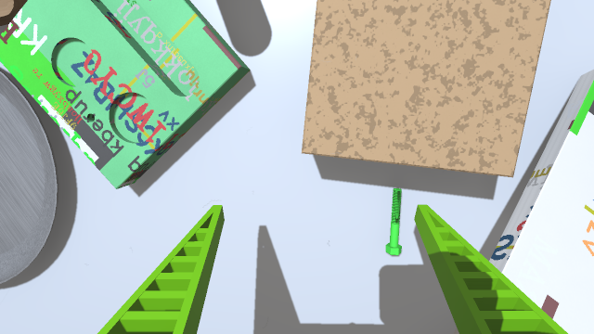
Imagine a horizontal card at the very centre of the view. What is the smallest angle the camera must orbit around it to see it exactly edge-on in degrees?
78
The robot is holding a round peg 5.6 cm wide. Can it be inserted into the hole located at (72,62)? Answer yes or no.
no
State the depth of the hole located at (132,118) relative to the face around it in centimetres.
0.4
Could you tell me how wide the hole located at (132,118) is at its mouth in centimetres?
2.8
